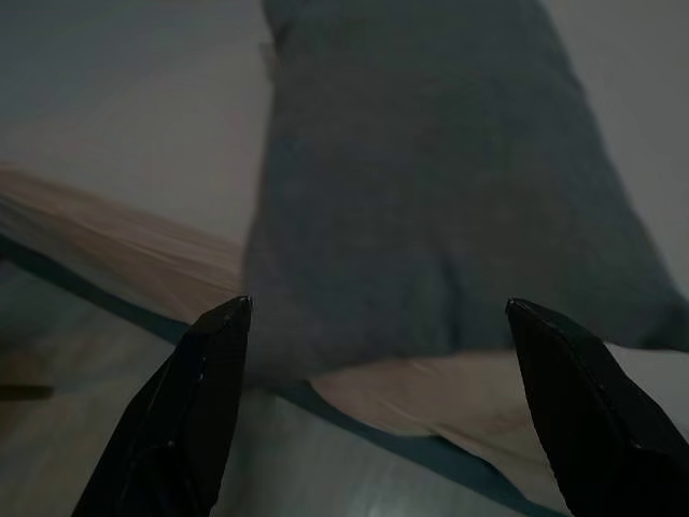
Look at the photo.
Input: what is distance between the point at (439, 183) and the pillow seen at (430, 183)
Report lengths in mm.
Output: approx. 6 millimetres
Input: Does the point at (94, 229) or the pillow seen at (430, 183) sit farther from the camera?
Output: the point at (94, 229)
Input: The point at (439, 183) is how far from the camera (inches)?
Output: approx. 10.0 inches
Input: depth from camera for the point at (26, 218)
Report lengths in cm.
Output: approx. 45.0 centimetres
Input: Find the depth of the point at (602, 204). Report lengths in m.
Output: approx. 0.254 metres
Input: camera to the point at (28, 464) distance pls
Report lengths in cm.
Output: approx. 77.2 centimetres
